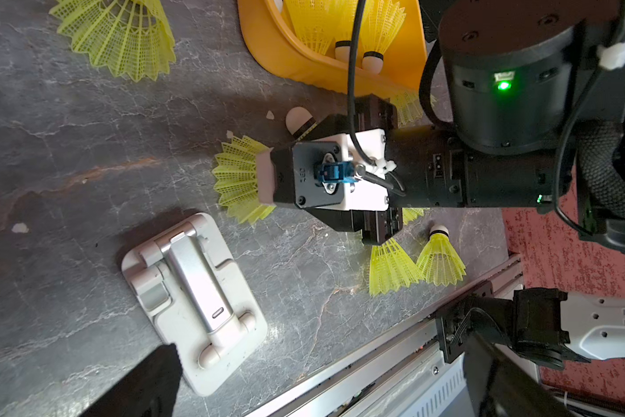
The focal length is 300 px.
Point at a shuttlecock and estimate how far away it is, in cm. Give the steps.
Location: (110, 11)
Opposite edges: (73, 50), (161, 6)
Apparent size = sqrt((161 - 73)**2 + (50 - 6)**2) = 98 px
Real size ~ 6.5 cm
Depth = focal length * real size / apparent size = 300 * 6.5 / 98 = 19.9 cm
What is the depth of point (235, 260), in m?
0.248
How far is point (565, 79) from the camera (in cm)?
13.4
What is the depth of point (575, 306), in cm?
36.4
